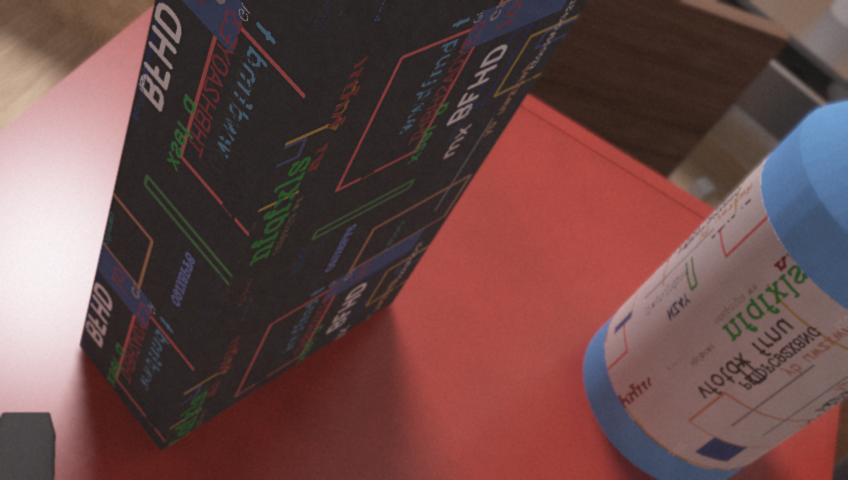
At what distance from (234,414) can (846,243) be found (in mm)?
170

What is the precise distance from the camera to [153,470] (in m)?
0.26

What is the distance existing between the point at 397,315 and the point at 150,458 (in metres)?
0.09

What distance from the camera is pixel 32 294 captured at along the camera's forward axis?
0.28 metres

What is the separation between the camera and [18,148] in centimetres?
30.5

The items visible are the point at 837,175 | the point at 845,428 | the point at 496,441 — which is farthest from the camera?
the point at 845,428

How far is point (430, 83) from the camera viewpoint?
0.20 meters

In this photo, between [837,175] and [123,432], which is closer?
[837,175]

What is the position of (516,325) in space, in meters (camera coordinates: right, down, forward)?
(0.032, 0.030, 0.339)

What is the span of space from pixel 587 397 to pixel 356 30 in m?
0.21

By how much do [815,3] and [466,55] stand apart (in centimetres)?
158.9

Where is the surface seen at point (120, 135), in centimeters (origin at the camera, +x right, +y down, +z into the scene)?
(-10.0, -3.4, 32.3)

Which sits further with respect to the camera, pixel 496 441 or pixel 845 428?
pixel 845 428

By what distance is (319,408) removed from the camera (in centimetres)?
29.1

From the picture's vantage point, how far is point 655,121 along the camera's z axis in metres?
1.00

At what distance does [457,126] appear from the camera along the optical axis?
9.06 inches

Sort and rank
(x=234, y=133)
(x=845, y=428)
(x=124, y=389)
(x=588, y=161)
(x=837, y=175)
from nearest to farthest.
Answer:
(x=234, y=133) < (x=837, y=175) < (x=124, y=389) < (x=588, y=161) < (x=845, y=428)

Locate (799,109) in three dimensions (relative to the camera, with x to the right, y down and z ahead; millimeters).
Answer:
(569, -198, 1482)

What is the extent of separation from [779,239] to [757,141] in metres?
1.45

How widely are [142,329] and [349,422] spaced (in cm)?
7.6

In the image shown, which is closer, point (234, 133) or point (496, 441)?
point (234, 133)

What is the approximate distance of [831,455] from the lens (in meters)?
0.36

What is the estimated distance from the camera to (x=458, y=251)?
349 millimetres
